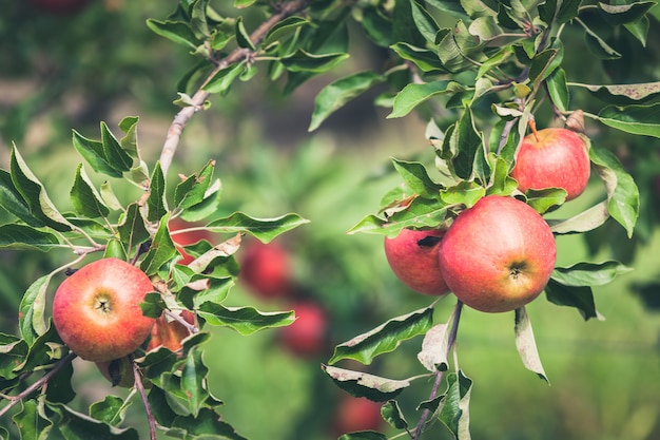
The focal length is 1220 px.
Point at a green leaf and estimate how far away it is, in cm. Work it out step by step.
Position in the image: (384, 337)
Edge pixels: (328, 362), (432, 316)
Apparent size = sqrt((432 - 328)^2 + (362 - 316)^2) = 114 px
Actual size: about 7.4 cm
Distance from the camera = focal length * actual size / apparent size = 1220 * 7.4 / 114 = 79.2 cm
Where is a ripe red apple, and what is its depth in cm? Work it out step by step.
Position in the image: (498, 254)
Edge pixels: (454, 293), (540, 215)
Apparent size = sqrt((540 - 454)^2 + (293 - 215)^2) = 116 px
Actual size: about 7.2 cm
Distance from the camera = focal length * actual size / apparent size = 1220 * 7.2 / 116 = 75.7 cm
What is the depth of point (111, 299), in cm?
75.3
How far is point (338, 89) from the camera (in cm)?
94.0
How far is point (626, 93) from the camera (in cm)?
80.0
